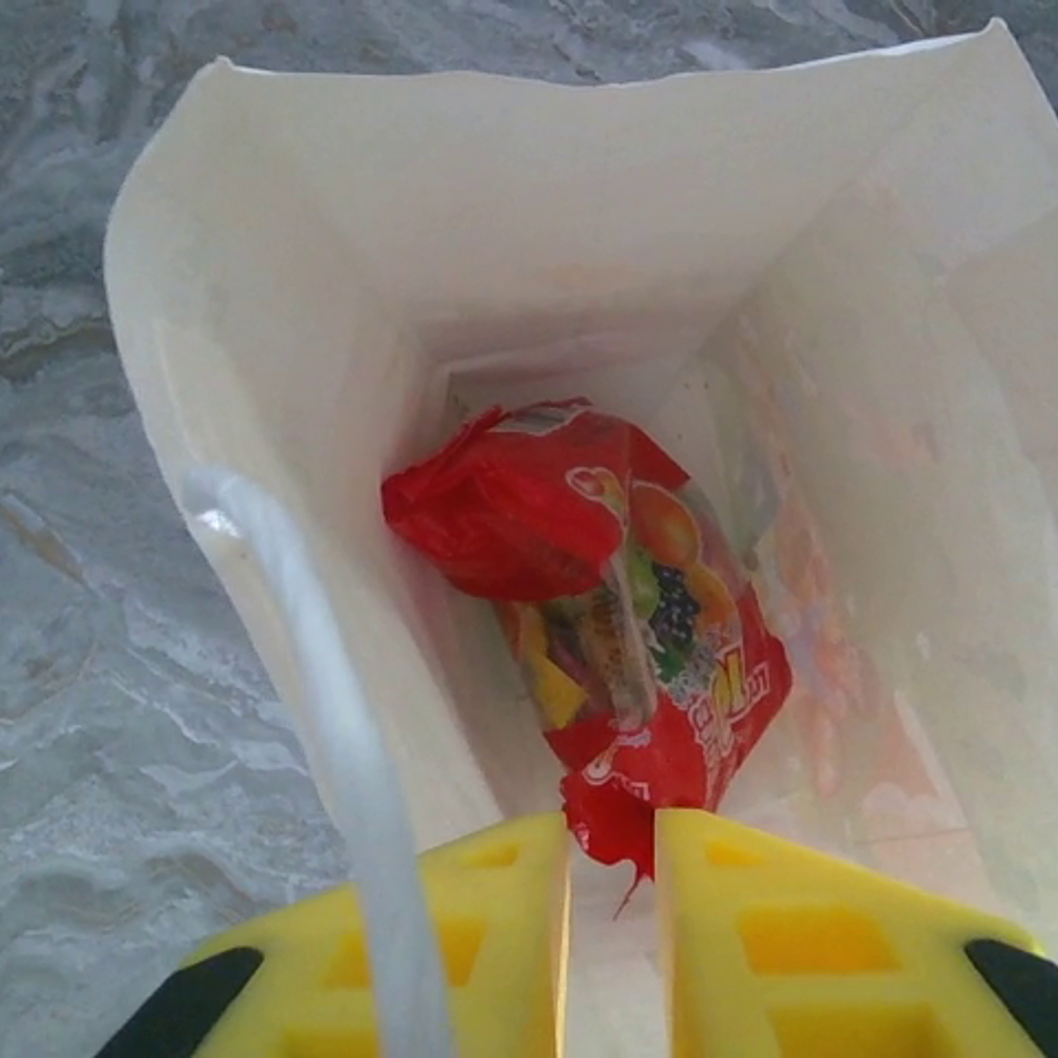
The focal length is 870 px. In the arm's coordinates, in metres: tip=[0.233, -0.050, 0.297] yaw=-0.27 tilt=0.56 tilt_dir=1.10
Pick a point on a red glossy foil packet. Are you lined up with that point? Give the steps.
Red glossy foil packet: pixel (552, 508)
Going straight down, the gripper lands at: (531, 694)
Offset right in the image ≈ 0.005 m
Offset up in the image ≈ 0.058 m
Image right, in the arm's axes = (cos(yaw), sin(yaw)) = (cos(-0.27), sin(-0.27)) = (0.964, -0.267)
Image up, in the arm's axes = (-sin(yaw), cos(yaw)) = (0.267, 0.964)
Move = offset right * image right + offset up * image up = 0.005 * (0.964, -0.267) + 0.058 * (0.267, 0.964) = (0.020, 0.055) m
Target = tip + move = (0.233, -0.050) + (0.020, 0.055) = (0.253, 0.005) m
Length of the move = sqrt(0.020^2 + 0.055^2) = 0.059 m
Lined up (within 0.02 m)? 0.059 >= 0.02, so no
